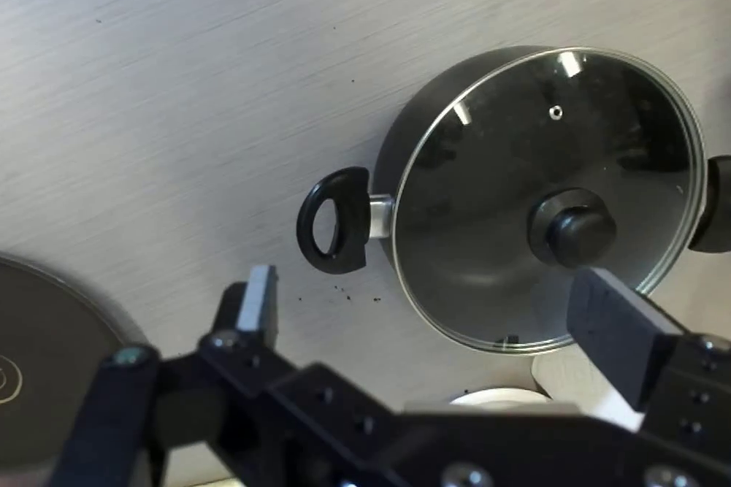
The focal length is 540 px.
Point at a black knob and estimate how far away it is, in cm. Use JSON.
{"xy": [571, 223], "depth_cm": 37.3}
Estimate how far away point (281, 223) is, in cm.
50.0
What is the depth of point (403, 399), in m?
0.596
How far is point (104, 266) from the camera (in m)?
0.492
